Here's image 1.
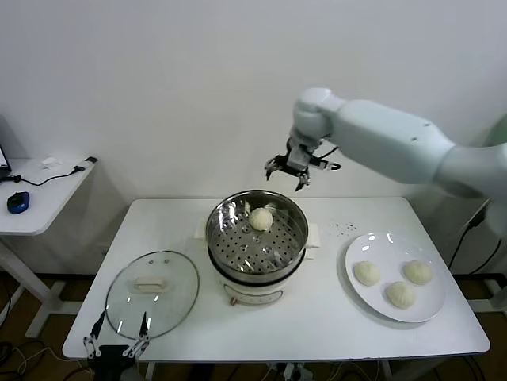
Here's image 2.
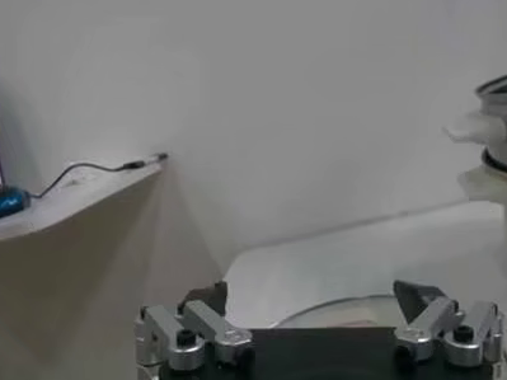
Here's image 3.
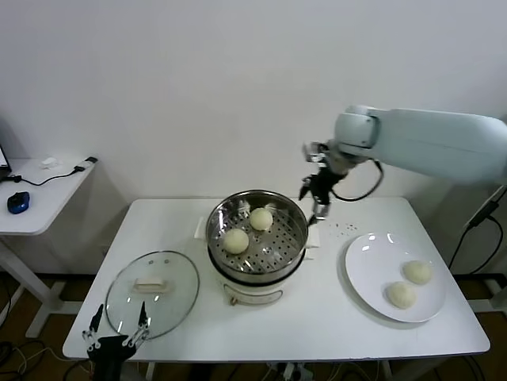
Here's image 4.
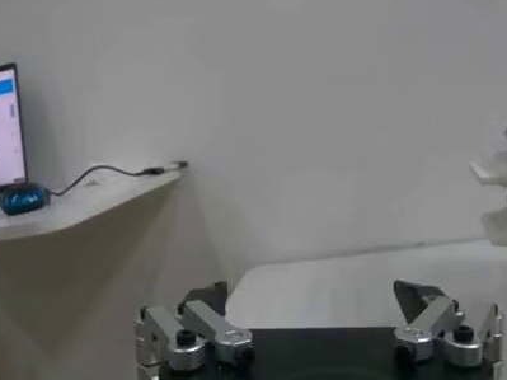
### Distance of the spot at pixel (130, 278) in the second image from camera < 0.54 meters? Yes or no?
no

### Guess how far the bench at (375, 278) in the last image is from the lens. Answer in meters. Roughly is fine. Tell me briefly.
Somewhere near 0.64 meters.

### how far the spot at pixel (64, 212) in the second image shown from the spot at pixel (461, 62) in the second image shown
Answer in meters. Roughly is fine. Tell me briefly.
Roughly 0.64 meters.

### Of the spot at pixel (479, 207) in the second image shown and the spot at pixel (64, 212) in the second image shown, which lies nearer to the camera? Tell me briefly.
Closer: the spot at pixel (64, 212) in the second image shown

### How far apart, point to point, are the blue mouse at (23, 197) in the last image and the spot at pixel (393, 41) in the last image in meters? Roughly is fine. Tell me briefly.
The distance is about 0.61 meters.

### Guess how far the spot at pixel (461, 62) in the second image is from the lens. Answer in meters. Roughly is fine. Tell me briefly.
0.66 meters from the camera.

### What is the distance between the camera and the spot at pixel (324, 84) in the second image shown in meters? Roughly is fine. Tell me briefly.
I'd say 0.72 meters.

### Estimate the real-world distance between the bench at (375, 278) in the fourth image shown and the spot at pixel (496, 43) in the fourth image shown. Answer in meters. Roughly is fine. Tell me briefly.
Around 0.42 meters.

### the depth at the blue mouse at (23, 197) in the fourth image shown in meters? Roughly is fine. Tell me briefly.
Somewhere near 0.61 meters.

